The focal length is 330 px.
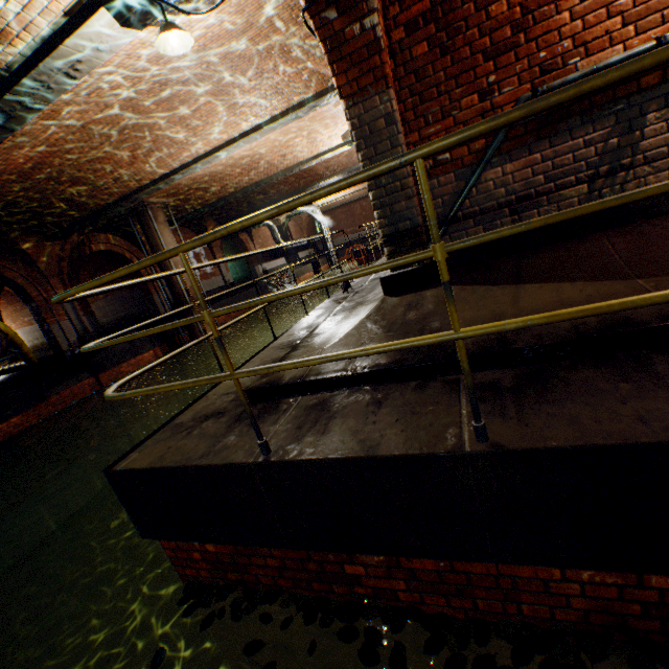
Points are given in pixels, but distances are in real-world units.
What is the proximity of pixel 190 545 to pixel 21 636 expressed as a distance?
938cm

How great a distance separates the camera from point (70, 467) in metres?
10.7

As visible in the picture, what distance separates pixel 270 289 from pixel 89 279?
1036 cm

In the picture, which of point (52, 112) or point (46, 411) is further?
point (46, 411)

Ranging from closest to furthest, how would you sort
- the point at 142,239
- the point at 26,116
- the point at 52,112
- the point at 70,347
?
1. the point at 26,116
2. the point at 52,112
3. the point at 70,347
4. the point at 142,239

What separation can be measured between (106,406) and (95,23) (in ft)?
38.5

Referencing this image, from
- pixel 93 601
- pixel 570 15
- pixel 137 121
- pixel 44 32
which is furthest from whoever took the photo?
pixel 93 601

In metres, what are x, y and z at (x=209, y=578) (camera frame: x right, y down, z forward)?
(-1.05, 2.05, 2.80)

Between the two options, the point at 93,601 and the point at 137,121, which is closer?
the point at 137,121

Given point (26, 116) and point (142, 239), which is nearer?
point (26, 116)

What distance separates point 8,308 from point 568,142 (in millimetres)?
30372

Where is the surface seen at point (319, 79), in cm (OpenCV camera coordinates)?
(-34, -567, 745)

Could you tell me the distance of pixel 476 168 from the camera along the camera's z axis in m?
3.05

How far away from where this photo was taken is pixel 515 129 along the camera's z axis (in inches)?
115

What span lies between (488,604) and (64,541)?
41.5 feet

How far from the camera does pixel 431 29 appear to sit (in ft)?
9.41

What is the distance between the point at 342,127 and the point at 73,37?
29.6 feet

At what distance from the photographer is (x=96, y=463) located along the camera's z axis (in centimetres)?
1155

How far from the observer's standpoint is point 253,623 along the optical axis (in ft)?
9.30

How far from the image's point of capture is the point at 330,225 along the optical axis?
3888 cm

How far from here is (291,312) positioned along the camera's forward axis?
25.8 m

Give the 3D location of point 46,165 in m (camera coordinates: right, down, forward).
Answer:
(-6.71, -3.93, 7.80)

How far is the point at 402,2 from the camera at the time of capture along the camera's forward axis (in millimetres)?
2863
